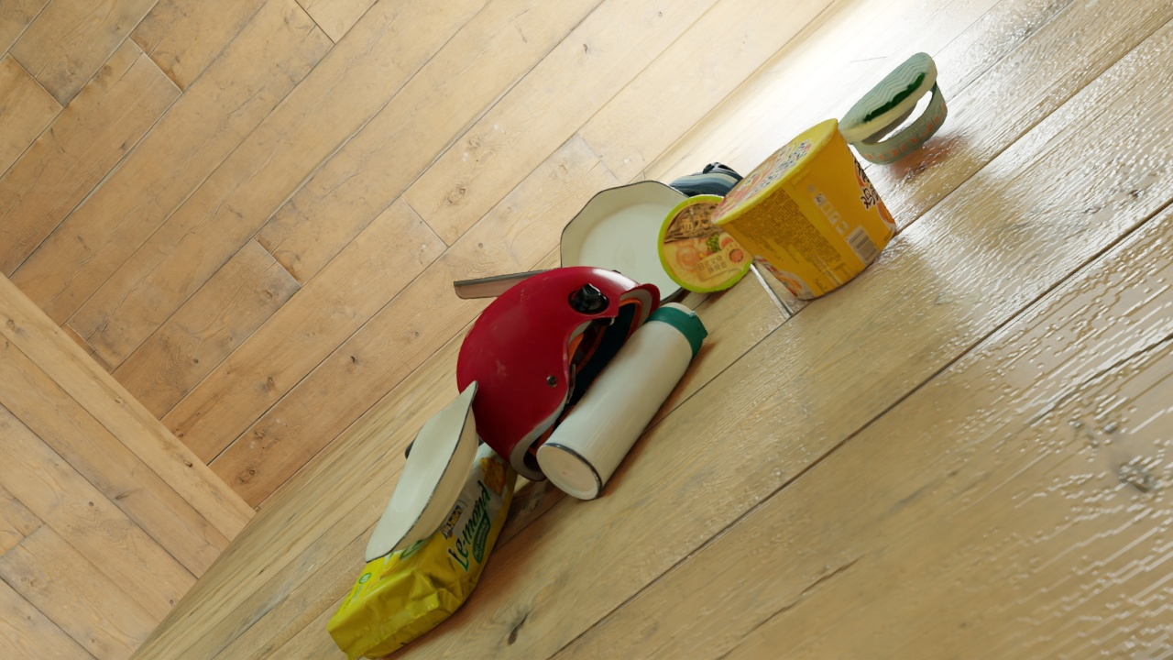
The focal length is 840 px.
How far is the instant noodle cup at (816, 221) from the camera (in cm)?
74.9
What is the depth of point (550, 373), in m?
0.801
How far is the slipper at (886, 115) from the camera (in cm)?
88.3
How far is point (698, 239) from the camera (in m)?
0.961
